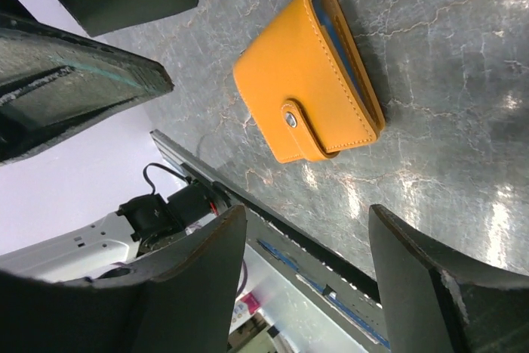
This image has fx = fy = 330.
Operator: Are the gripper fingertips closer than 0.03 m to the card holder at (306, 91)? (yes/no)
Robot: no
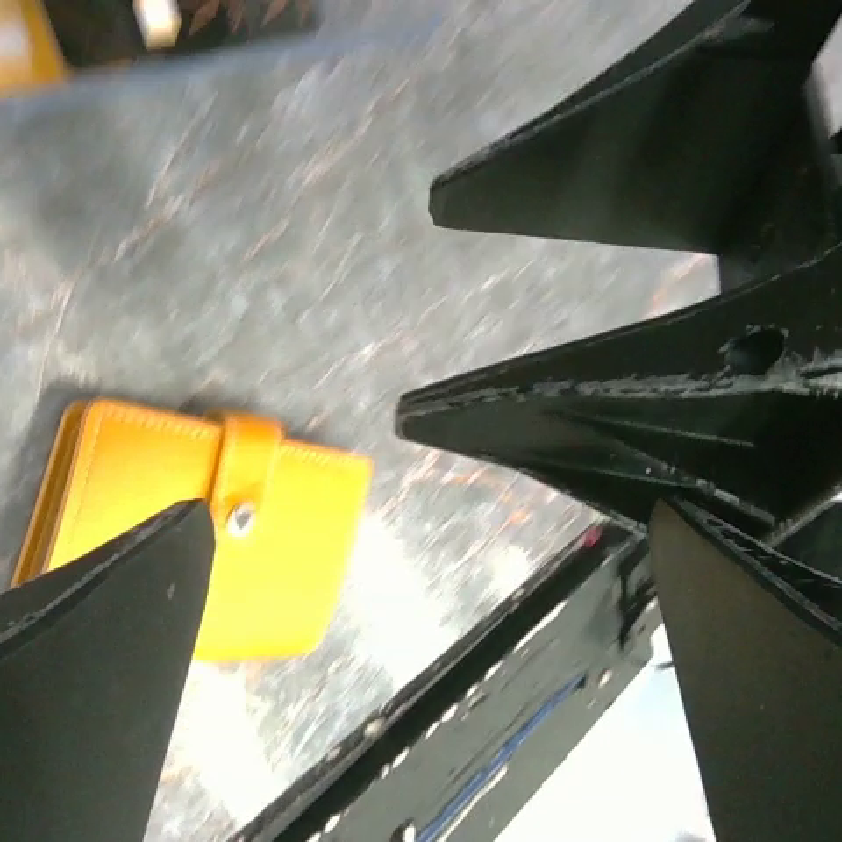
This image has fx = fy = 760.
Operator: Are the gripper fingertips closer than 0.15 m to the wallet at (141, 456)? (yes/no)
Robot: yes
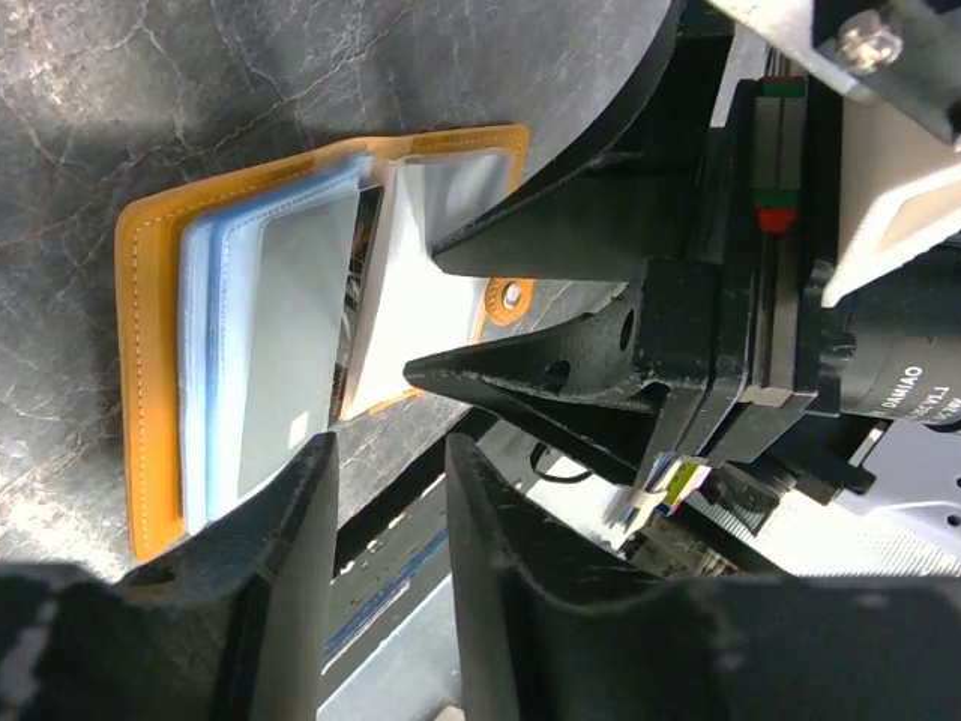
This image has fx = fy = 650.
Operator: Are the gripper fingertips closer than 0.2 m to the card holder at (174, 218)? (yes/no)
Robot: yes
